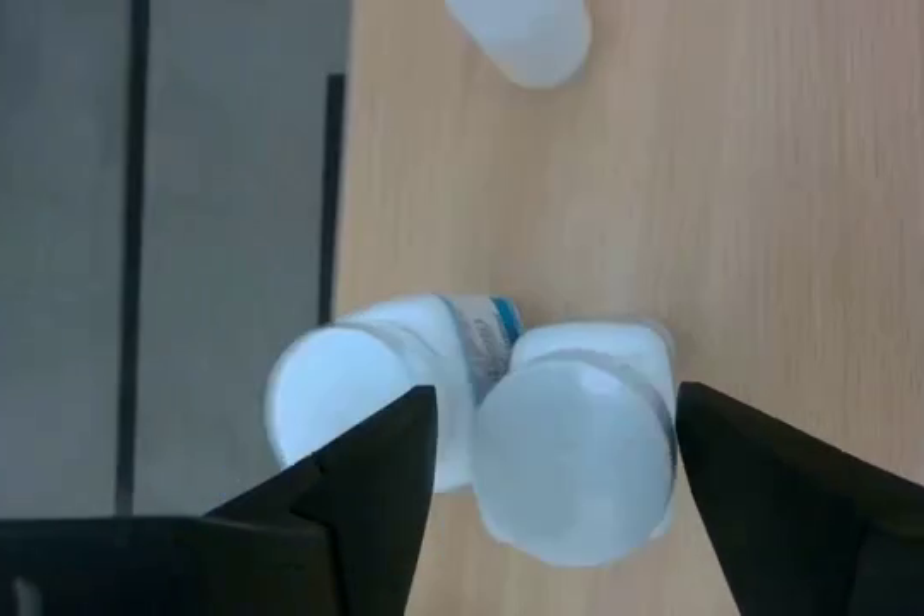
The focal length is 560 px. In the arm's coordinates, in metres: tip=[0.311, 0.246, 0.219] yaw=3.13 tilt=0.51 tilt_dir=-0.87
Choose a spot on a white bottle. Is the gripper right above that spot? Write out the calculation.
White bottle: at (572, 449)
Going straight down, the gripper lands at: (556, 410)
Error right in the image: about 0.006 m
Error up in the image: about -0.005 m
Image right, in the arm's axes = (cos(yaw), sin(yaw)) = (cos(3.13), sin(3.13)) = (-1.000, 0.012)
Image up, in the arm's axes = (-sin(yaw), cos(yaw)) = (-0.012, -1.000)
Move = error right * image right + error up * image up = 0.006 * (-1.000, 0.012) + (-0.005) * (-0.012, -1.000) = (-0.006, 0.005) m
Target = tip + move = (0.311, 0.246) + (-0.006, 0.005) = (0.305, 0.251) m
Length of the move = sqrt((-0.006)^2 + 0.005^2) = 0.008 m
Lined up (within 0.02 m)? 0.008 < 0.02, so yes
